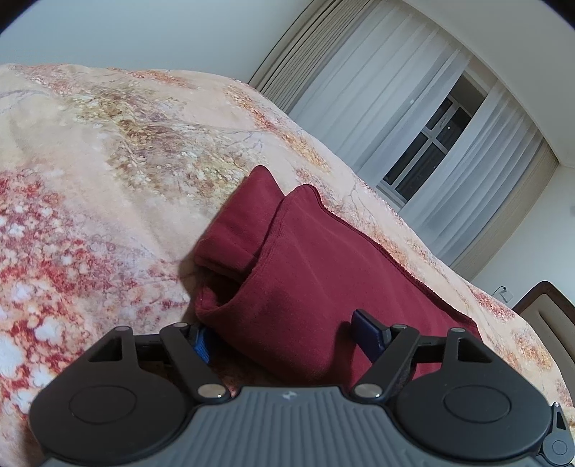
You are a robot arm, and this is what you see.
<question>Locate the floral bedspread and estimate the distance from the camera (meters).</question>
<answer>(90,187), 0.109 metres</answer>
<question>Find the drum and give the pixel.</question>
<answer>not in this picture</answer>
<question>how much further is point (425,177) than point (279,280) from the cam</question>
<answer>about 2.592 metres</answer>
